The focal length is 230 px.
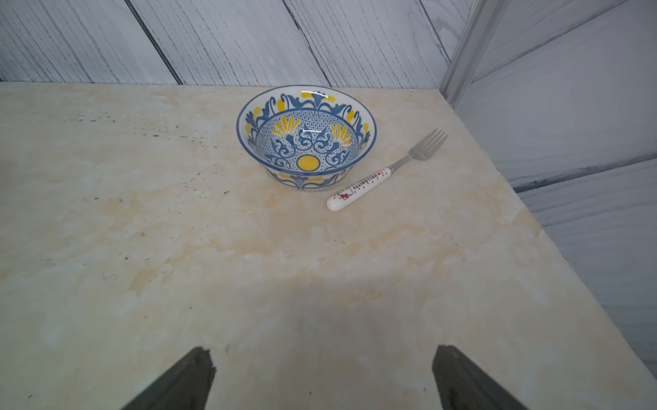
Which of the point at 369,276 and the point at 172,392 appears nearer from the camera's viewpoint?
the point at 172,392

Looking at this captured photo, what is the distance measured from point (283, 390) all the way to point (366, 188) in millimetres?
162

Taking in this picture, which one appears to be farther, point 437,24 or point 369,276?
point 437,24

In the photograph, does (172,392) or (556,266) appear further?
(556,266)

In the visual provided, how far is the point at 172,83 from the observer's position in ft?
1.125

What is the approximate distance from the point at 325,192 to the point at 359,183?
0.035 metres

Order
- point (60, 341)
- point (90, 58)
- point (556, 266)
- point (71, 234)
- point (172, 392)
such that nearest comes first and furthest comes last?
1. point (172, 392)
2. point (60, 341)
3. point (71, 234)
4. point (556, 266)
5. point (90, 58)

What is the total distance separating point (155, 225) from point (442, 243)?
0.244 metres

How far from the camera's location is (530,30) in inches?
12.21

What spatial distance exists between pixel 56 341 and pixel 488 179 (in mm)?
383

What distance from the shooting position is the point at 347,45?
348 millimetres

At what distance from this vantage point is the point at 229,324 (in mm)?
152

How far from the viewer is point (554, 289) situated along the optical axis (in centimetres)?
19.2

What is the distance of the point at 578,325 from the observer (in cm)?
17.6

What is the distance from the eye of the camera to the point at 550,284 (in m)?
0.194

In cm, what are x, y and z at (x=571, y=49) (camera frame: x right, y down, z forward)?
(27.0, -16.1, 27.1)

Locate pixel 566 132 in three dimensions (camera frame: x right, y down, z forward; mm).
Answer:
(268, -76, 270)

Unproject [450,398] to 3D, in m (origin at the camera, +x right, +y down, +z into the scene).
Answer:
(0.042, 0.063, 0.079)

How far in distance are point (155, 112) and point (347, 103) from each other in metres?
0.231

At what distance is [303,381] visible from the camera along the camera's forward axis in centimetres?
13.7

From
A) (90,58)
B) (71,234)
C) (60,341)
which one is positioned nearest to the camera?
(60,341)

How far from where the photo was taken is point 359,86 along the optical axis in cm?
38.2

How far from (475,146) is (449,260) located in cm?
17.6
